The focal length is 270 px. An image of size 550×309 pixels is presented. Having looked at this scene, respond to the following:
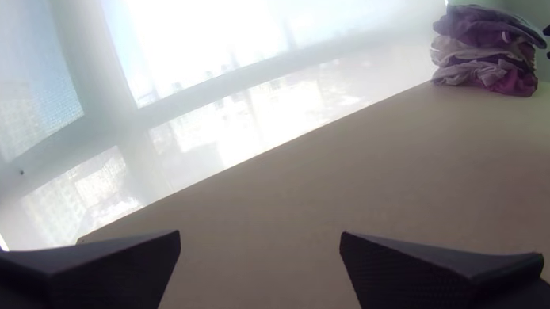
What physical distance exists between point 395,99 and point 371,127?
0.18 m

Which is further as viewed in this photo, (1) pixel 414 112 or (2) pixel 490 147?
(1) pixel 414 112

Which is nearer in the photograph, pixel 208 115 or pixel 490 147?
pixel 490 147

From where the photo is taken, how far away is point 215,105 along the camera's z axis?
0.67 meters

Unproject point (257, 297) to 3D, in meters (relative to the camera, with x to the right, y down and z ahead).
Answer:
(-0.014, 0.121, 0.209)

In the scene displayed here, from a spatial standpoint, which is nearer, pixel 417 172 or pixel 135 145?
pixel 417 172

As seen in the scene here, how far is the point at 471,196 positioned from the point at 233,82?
0.58m

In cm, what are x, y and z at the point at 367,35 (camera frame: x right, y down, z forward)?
(30.0, -38.5, 78.8)

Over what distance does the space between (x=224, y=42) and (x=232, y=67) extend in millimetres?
69

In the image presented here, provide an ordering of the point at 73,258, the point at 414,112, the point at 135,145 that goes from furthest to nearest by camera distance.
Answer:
the point at 135,145
the point at 414,112
the point at 73,258

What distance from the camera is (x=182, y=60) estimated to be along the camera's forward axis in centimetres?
61.2

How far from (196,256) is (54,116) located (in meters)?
0.56

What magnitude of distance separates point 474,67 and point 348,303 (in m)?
0.70

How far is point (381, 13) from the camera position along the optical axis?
0.79 meters

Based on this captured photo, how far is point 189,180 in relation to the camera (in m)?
0.68

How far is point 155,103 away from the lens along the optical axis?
611 millimetres

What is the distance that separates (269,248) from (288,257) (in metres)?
0.03

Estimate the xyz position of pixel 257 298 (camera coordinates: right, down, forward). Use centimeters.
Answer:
(-1.4, 12.1, 20.8)

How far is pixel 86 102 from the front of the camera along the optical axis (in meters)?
0.54

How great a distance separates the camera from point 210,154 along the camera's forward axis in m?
0.69

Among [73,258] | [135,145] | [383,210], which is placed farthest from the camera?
[135,145]

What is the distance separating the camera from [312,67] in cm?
74.1

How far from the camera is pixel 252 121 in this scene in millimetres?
708
